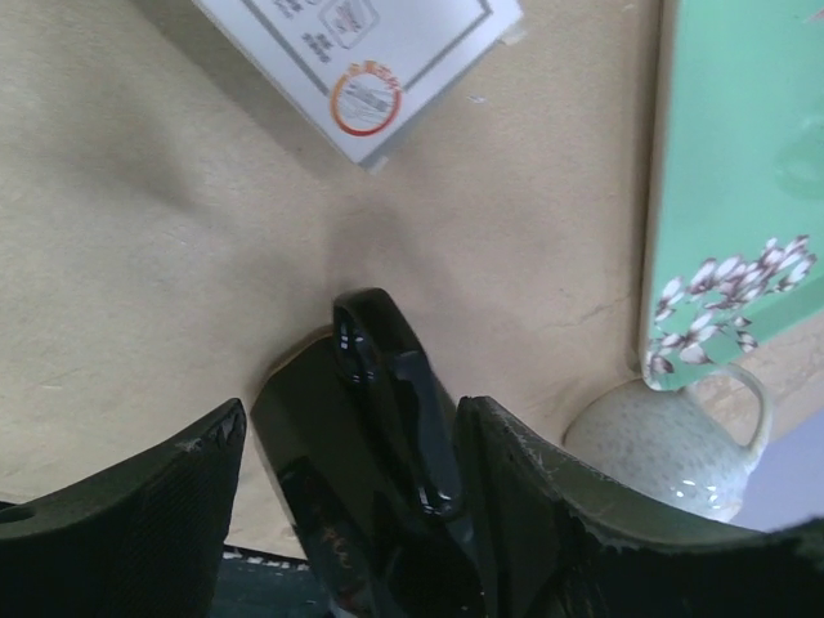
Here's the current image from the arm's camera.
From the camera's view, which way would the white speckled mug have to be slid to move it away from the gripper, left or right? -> right
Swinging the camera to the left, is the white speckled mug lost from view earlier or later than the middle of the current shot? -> earlier
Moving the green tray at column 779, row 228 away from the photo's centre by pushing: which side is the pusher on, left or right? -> left
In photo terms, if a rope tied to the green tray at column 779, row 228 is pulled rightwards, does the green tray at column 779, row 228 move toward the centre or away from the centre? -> away from the centre
